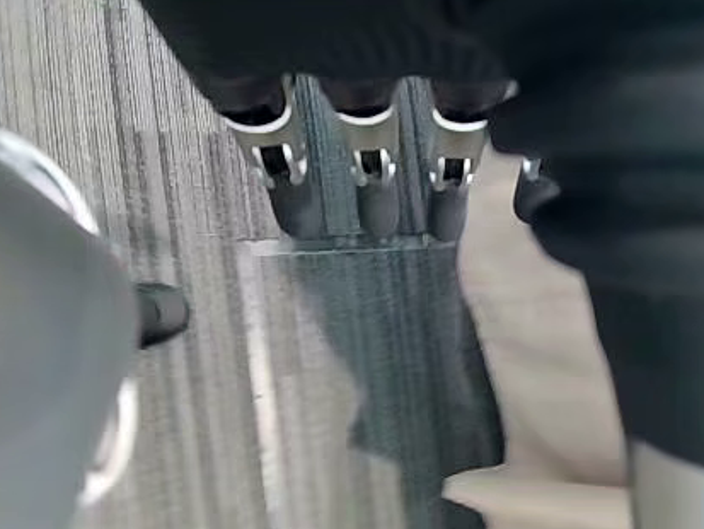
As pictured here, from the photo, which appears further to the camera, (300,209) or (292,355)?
(292,355)

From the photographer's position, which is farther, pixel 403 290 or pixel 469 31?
pixel 403 290

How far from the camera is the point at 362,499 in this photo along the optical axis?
64.1 cm

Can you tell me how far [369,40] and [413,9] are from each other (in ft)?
0.038

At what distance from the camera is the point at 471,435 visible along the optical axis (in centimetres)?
68.9

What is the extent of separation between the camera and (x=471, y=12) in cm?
6.1

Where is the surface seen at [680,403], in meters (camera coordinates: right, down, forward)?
(0.039, 0.016, 0.056)

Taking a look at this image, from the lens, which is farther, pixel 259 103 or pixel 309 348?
pixel 309 348

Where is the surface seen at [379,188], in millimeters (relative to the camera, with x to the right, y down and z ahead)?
(10, -27, 183)

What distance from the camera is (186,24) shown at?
0.278 feet

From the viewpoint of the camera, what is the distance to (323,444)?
63.1 cm

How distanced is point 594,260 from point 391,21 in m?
0.044

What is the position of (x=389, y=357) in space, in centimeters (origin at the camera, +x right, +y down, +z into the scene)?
(5.0, 12.0, 66.1)

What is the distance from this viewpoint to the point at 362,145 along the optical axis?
0.165m

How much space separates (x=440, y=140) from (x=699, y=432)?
0.111m

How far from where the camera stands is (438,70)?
0.084m

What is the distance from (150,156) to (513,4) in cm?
60.0

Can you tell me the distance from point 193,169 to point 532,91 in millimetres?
594

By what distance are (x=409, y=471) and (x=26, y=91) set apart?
1.995ft

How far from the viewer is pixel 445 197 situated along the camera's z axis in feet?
0.568

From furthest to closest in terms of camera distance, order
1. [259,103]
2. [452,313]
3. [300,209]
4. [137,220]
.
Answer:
1. [452,313]
2. [137,220]
3. [300,209]
4. [259,103]

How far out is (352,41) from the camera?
8.0 centimetres

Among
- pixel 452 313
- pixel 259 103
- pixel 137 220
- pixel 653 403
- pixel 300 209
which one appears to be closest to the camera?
pixel 653 403
